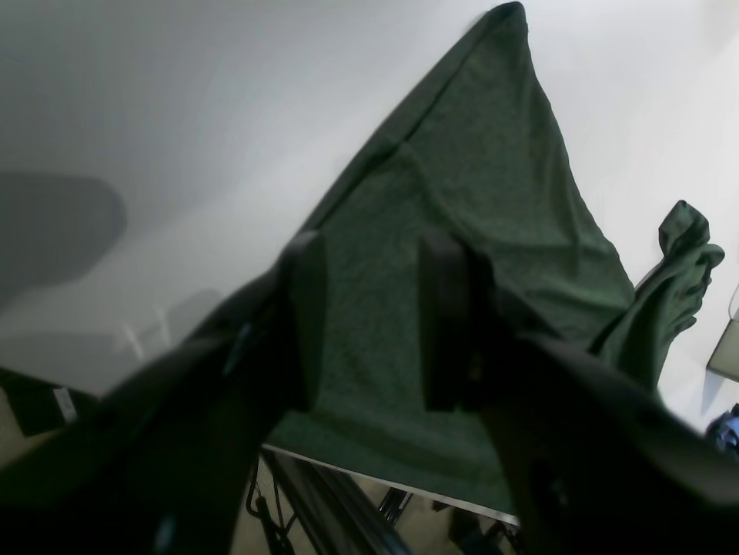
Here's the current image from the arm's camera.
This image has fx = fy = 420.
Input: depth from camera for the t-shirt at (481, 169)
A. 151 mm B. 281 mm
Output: B
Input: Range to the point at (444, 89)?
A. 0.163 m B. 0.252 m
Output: B
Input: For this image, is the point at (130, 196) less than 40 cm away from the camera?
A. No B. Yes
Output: B
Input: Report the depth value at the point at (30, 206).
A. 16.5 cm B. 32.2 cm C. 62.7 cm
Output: A
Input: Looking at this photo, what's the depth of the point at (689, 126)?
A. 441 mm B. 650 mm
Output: A
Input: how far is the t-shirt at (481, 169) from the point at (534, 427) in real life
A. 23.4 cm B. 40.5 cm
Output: A
